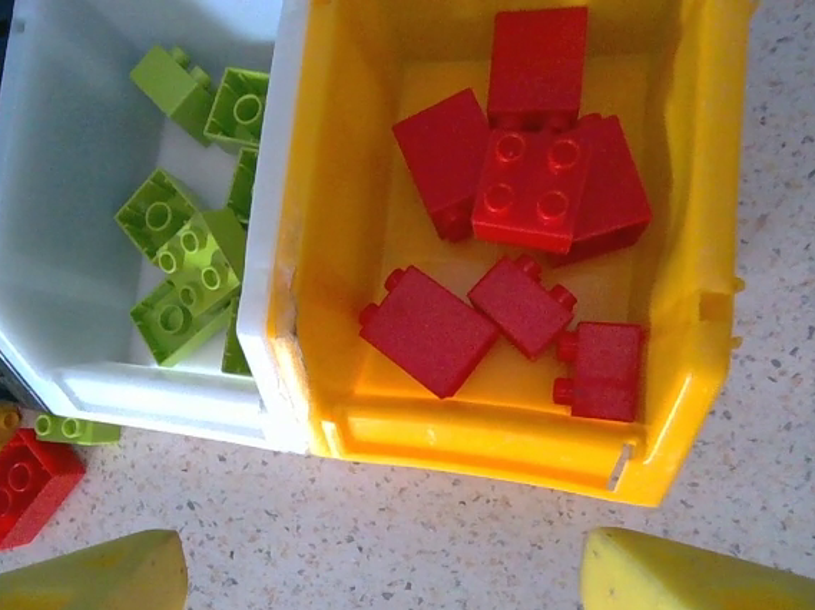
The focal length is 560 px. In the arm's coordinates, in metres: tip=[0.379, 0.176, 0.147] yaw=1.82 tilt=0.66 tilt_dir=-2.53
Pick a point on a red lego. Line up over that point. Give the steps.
Red lego: pixel (423, 328)
Where the gripper would land: (471, 484)
Gap right in the image ≈ -0.010 m
Gap up in the image ≈ 0.056 m
Image right, in the arm's axes = (cos(yaw), sin(yaw)) = (cos(1.82), sin(1.82)) = (-0.247, 0.969)
Image up, in the arm's axes = (-sin(yaw), cos(yaw)) = (-0.969, -0.247)
Move = gap right × image right + gap up × image up = -0.010 × (-0.247, 0.969) + 0.056 × (-0.969, -0.247) = (-0.052, -0.024) m
New position = tip + move = (0.379, 0.176) + (-0.052, -0.024) = (0.327, 0.152) m
Distance to move = √((-0.052)² + (-0.024)²) = 0.057 m
Lined up before the move (within 0.02 m)? 0.057 ≥ 0.02, so no
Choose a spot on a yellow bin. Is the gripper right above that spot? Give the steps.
Yellow bin: pixel (378, 57)
Where the gripper would land: (471, 484)
Gap right in the image ≈ -0.022 m
Gap up in the image ≈ 0.154 m
Image right, in the arm's axes = (cos(yaw), sin(yaw)) = (cos(1.82), sin(1.82)) = (-0.247, 0.969)
Image up, in the arm's axes = (-sin(yaw), cos(yaw)) = (-0.969, -0.247)
Move = gap right × image right + gap up × image up = -0.022 × (-0.247, 0.969) + 0.154 × (-0.969, -0.247) = (-0.144, -0.059) m
New position = tip + move = (0.379, 0.176) + (-0.144, -0.059) = (0.235, 0.117) m
Distance to move = √((-0.144)² + (-0.059)²) = 0.156 m
Lined up (within 0.02 m)? 0.156 ≥ 0.02, so no
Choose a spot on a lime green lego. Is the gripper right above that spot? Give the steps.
Lime green lego: pixel (181, 89)
Where the gripper would land: (471, 484)
Gap right in the image ≈ -0.111 m
Gap up in the image ≈ 0.165 m
Image right, in the arm's axes = (cos(yaw), sin(yaw)) = (cos(1.82), sin(1.82)) = (-0.247, 0.969)
Image up, in the arm's axes = (-sin(yaw), cos(yaw)) = (-0.969, -0.247)
Move = gap right × image right + gap up × image up = -0.111 × (-0.247, 0.969) + 0.165 × (-0.969, -0.247) = (-0.132, -0.148) m
New position = tip + move = (0.379, 0.176) + (-0.132, -0.148) = (0.247, 0.028) m
Distance to move = √((-0.132)² + (-0.148)²) = 0.198 m
Lined up (within 0.02 m)? 0.198 ≥ 0.02, so no
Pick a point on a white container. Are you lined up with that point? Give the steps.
White container: pixel (58, 278)
Where the gripper would land: (471, 484)
Gap right in the image ≈ -0.151 m
Gap up in the image ≈ 0.082 m
Image right, in the arm's axes = (cos(yaw), sin(yaw)) = (cos(1.82), sin(1.82)) = (-0.247, 0.969)
Image up, in the arm's axes = (-sin(yaw), cos(yaw)) = (-0.969, -0.247)
Move = gap right × image right + gap up × image up = -0.151 × (-0.247, 0.969) + 0.082 × (-0.969, -0.247) = (-0.042, -0.167) m
New position = tip + move = (0.379, 0.176) + (-0.042, -0.167) = (0.337, 0.009) m
Distance to move = √((-0.042)² + (-0.167)²) = 0.172 m
Lined up (within 0.02 m)? 0.172 ≥ 0.02, so no
